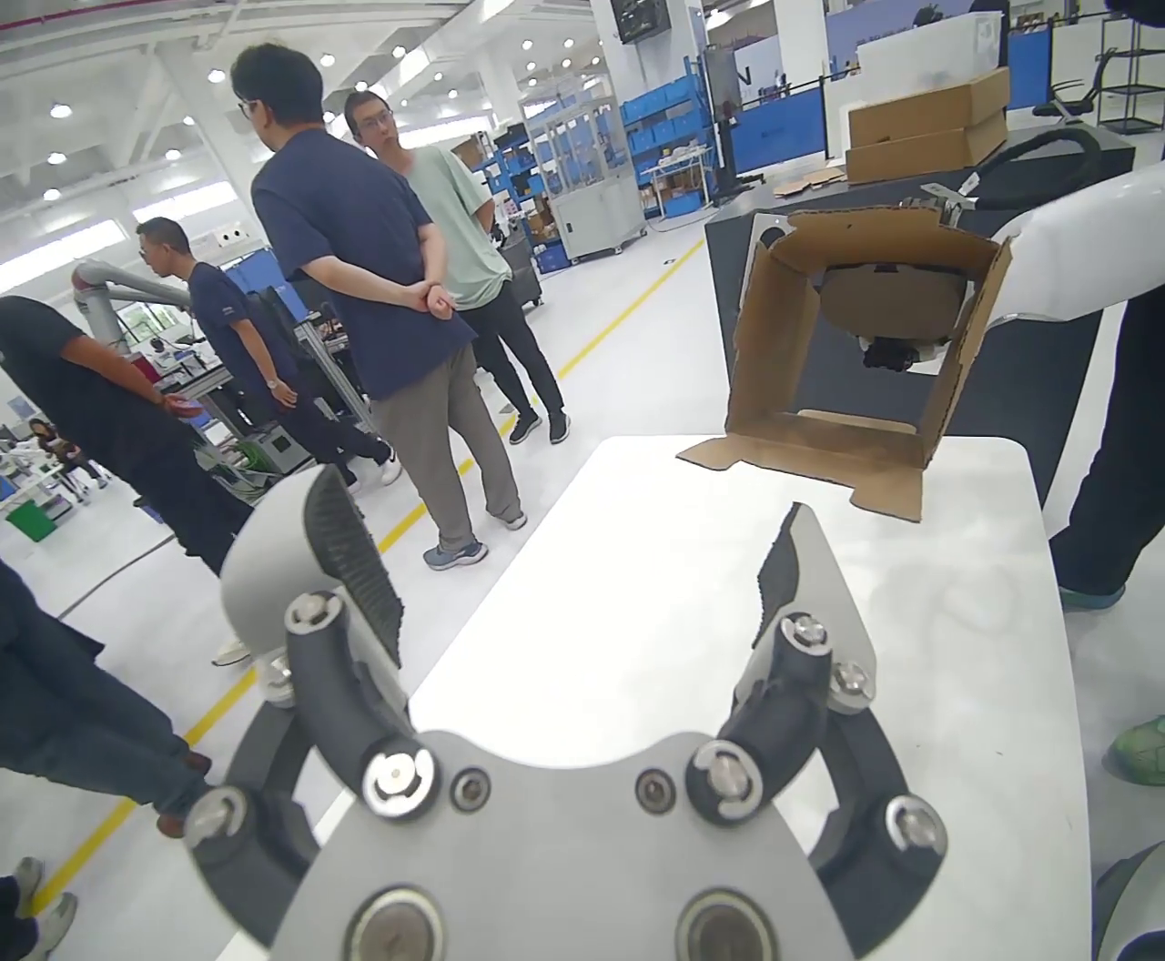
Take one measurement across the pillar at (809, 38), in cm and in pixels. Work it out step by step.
Real size ≈ 56.2 cm
Opposite edges: (779, 43), (827, 36)
Size in pixels = sqrt((827 - 779)^2 + (43 - 36)^2) = 49 px
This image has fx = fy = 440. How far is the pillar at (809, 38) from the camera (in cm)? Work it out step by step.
Distance = focal length * real size / size in pixels = 440 * 56.2 / 49 = 504.7 cm
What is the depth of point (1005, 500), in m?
0.443
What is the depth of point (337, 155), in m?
1.067
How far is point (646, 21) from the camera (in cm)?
427.3
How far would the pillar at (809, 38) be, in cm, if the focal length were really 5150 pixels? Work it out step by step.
Distance = focal length * real size / size in pixels = 5150 * 56.2 / 49 = 5906.7 cm
